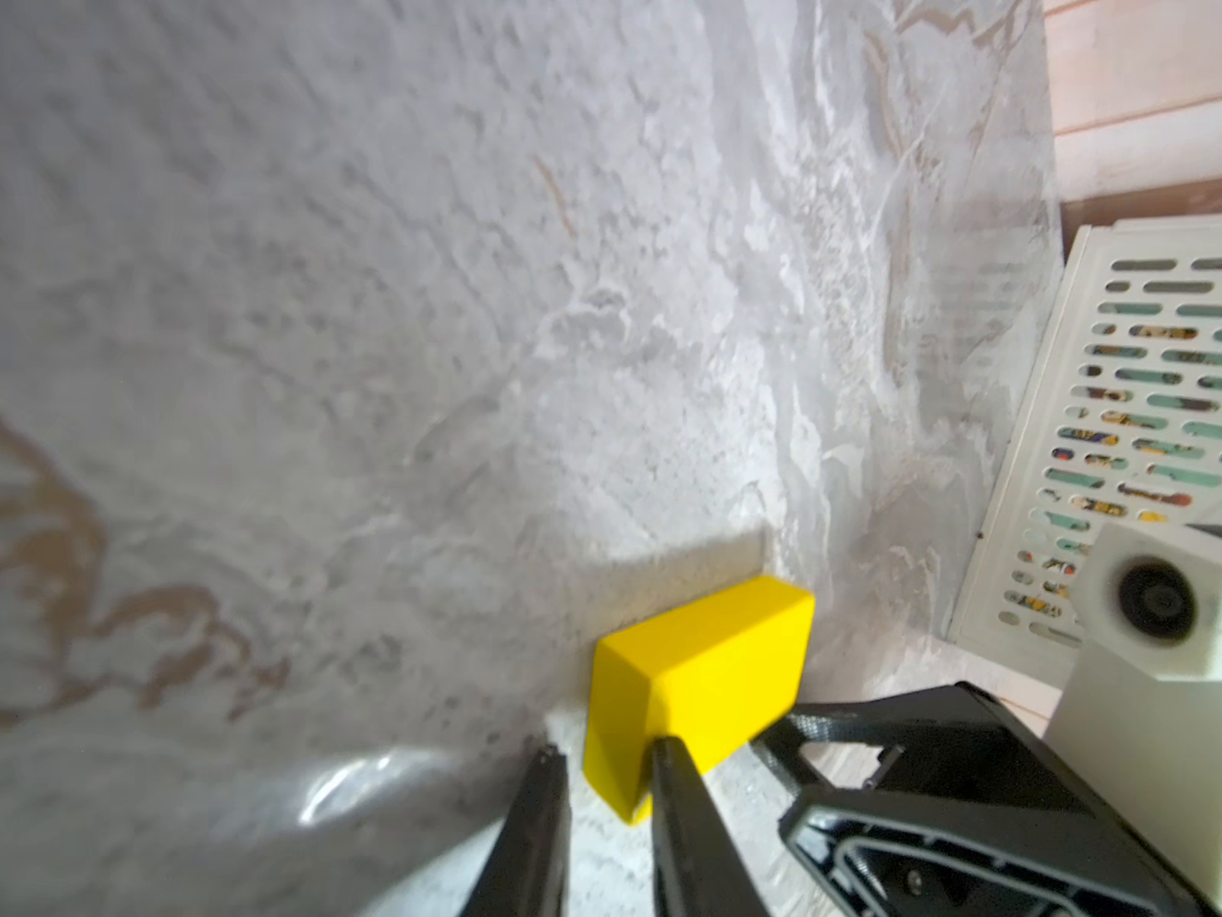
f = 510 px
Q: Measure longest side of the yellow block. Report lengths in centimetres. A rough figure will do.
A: 6 centimetres or so.
